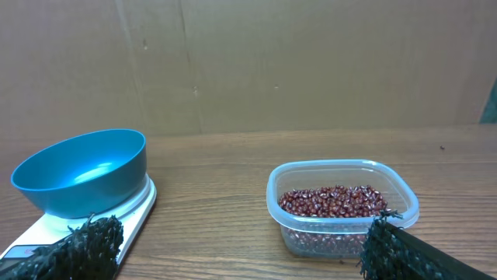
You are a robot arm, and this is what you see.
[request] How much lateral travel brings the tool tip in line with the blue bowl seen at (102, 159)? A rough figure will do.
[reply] left by 249 millimeters
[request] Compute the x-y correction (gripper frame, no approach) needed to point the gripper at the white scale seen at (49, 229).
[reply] left by 267 millimeters / down by 180 millimeters
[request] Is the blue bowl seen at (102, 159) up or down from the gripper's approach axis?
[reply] down
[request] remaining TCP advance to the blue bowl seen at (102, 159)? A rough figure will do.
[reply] 305 millimeters
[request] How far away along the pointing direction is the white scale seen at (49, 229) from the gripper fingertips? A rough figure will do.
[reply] 182 millimeters
